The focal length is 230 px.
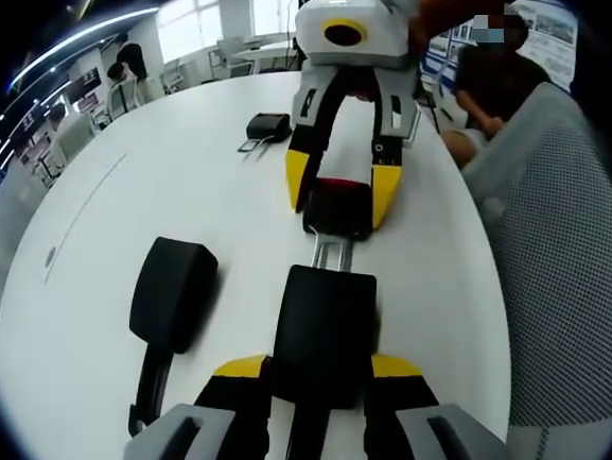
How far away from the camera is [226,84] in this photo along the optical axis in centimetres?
51.8

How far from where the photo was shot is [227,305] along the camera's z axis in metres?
0.138

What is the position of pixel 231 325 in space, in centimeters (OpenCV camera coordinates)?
(-4.8, 6.1, 12.9)

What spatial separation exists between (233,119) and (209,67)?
438.2 cm

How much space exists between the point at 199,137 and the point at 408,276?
1.078 ft

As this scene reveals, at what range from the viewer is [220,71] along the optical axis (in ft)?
10.619

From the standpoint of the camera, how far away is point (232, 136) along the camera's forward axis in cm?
28.1

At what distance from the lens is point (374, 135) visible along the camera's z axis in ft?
0.492

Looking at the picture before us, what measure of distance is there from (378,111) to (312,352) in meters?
0.166

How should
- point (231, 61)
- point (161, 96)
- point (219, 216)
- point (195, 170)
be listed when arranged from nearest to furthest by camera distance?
point (219, 216), point (195, 170), point (231, 61), point (161, 96)

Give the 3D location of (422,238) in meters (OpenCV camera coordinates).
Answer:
(0.094, 0.006, 0.164)

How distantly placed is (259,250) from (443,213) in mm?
166

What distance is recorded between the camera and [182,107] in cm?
43.2

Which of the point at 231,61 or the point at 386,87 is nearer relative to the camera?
the point at 386,87

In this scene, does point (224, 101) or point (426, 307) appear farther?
point (224, 101)

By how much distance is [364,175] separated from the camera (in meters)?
0.212

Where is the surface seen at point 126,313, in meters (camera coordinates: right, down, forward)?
(-0.150, 0.066, 0.132)

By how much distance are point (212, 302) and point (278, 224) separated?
78 mm

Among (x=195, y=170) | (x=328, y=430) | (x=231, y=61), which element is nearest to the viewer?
(x=328, y=430)

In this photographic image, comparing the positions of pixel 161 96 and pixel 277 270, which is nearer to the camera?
pixel 277 270

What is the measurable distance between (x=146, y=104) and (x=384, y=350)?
1.003 meters

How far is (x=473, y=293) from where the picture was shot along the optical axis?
130 millimetres

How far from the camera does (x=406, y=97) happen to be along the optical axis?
0.133 meters
